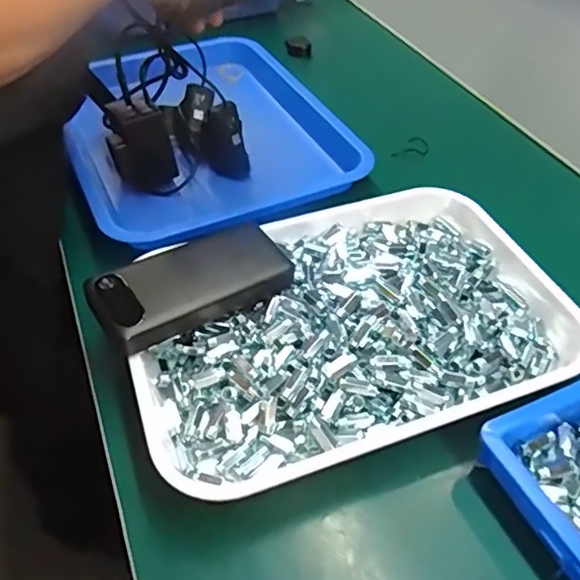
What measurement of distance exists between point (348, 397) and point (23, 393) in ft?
1.982

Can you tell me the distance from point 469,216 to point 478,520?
275mm

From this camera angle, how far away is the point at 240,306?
0.451 meters

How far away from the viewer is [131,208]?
610mm

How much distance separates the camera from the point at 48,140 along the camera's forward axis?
2.088 ft

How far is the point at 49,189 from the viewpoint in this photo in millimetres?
682

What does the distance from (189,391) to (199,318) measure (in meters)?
0.056

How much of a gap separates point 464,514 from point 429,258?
8.28 inches

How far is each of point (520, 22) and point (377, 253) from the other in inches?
15.77

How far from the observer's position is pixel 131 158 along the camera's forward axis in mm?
584

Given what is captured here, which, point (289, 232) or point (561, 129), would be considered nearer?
point (289, 232)

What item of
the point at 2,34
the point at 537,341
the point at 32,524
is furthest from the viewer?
the point at 32,524

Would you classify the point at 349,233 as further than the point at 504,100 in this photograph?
No

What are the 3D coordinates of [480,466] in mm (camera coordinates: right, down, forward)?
(138, 128, 409)

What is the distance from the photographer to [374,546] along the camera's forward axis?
37.5 centimetres

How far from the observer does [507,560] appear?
0.360 metres

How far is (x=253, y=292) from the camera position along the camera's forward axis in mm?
452

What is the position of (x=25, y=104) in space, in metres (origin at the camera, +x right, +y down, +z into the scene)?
(-0.273, -0.192, 0.579)

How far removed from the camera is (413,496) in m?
0.399

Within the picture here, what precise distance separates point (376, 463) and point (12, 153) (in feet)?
1.659

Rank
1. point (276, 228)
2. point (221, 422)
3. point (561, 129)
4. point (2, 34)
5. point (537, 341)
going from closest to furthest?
1. point (2, 34)
2. point (221, 422)
3. point (537, 341)
4. point (276, 228)
5. point (561, 129)

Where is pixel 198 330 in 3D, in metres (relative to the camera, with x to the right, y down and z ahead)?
(-0.074, 0.033, 0.452)

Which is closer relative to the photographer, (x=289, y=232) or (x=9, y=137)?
(x=289, y=232)
